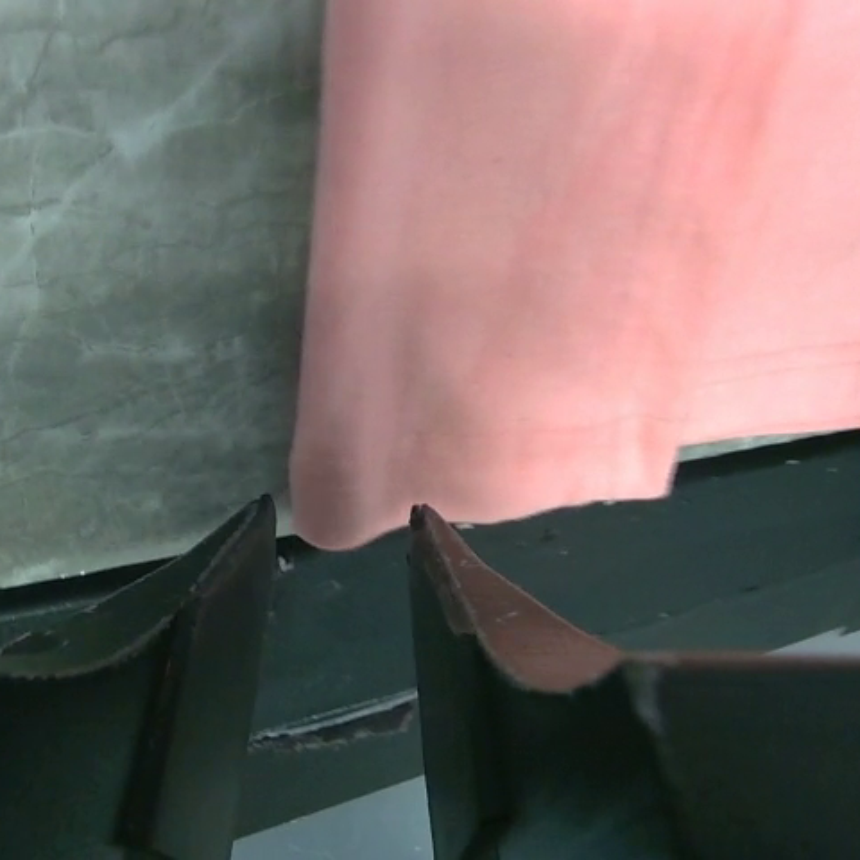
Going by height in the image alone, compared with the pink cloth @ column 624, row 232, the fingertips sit lower.
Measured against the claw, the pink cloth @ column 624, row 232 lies right.
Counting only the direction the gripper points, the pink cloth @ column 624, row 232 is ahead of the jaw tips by 55 mm.
